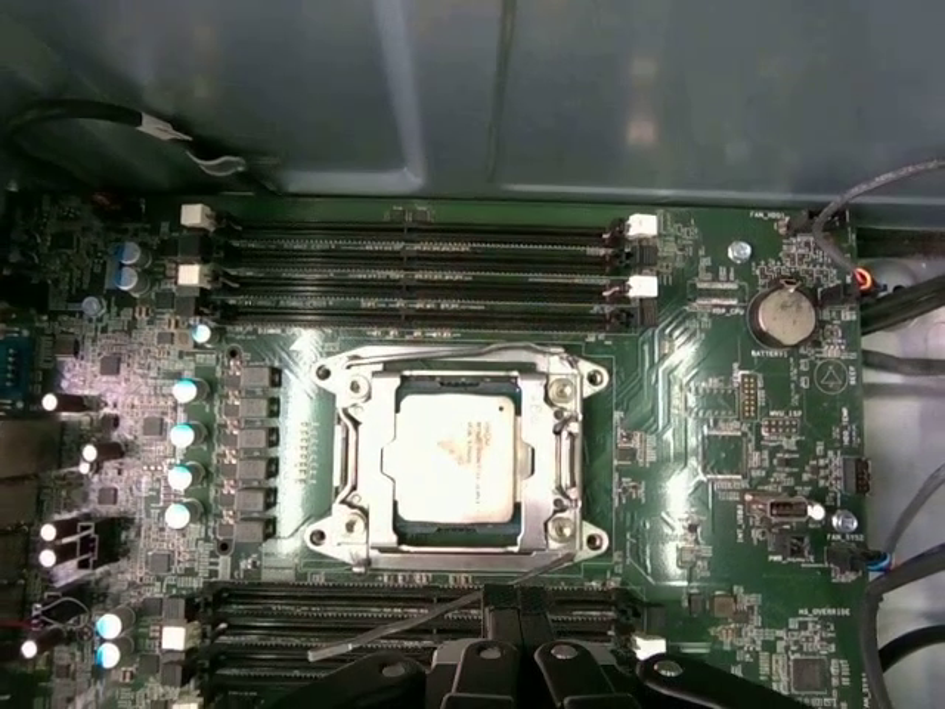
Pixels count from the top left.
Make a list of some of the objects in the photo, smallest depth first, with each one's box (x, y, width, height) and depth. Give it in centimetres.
black cable: [858, 544, 87, 165], 17.6 cm
cylindrical capacitor: [37, 535, 57, 34], 18.4 cm
cylindrical capacitor: [94, 637, 40, 32], 18.6 cm
cylindrical capacitor: [94, 606, 42, 34], 18.7 cm
cylindrical capacitor: [41, 393, 51, 21], 18.9 cm
cylindrical capacitor: [40, 517, 46, 27], 18.9 cm
cylindrical capacitor: [81, 442, 45, 20], 19.0 cm
cylindrical capacitor: [164, 499, 38, 31], 19.0 cm
cylindrical capacitor: [21, 626, 48, 34], 19.0 cm
cylindrical capacitor: [167, 462, 37, 30], 19.1 cm
cylindrical capacitor: [168, 422, 39, 27], 19.2 cm
metal CPU socket frame: [303, 343, 307, 229], 19.3 cm
cylindrical capacitor: [171, 377, 39, 28], 19.4 cm
black cable: [811, 158, 134, 115], 19.4 cm
cylindrical capacitor: [190, 323, 30, 23], 19.5 cm
cylindrical capacitor: [115, 266, 36, 31], 19.6 cm
cylindrical capacitor: [115, 241, 37, 26], 19.7 cm
green motherboard: [0, 195, 868, 514], 20.3 cm
black cable: [879, 625, 66, 46], 20.4 cm
black cable: [862, 350, 83, 27], 21.8 cm

